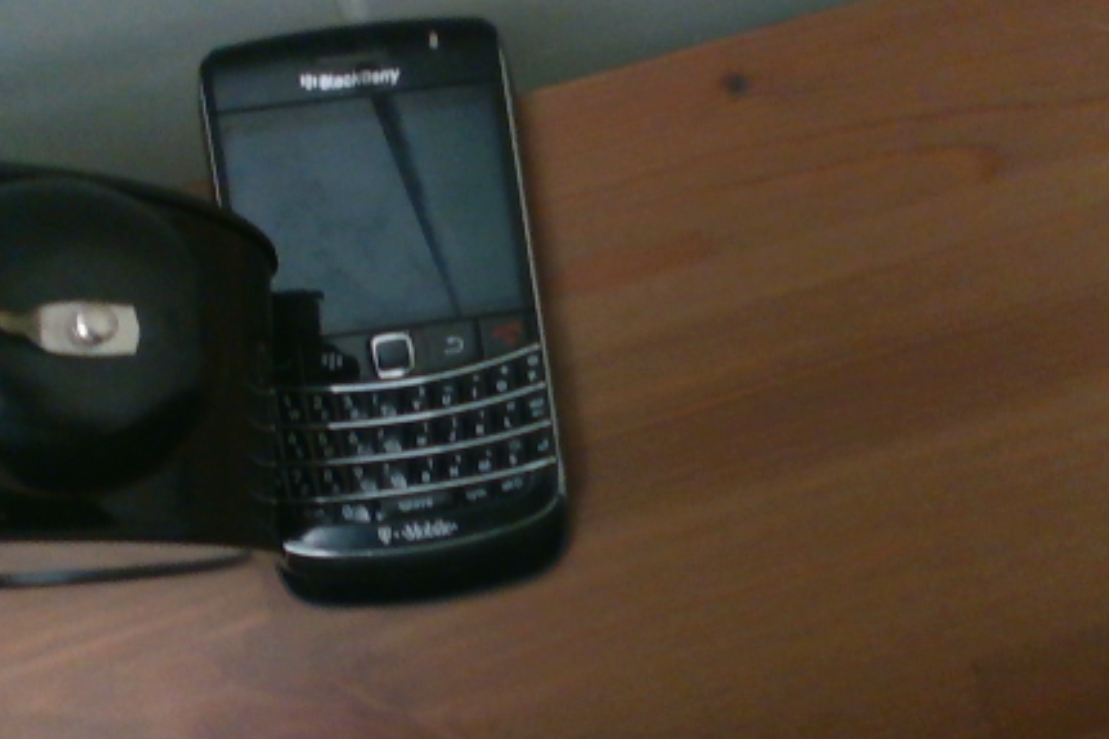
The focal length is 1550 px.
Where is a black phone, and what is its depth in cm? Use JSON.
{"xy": [358, 140], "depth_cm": 29.9}
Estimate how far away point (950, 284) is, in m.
0.320
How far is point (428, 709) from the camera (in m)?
0.312
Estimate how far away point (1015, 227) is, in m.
0.321
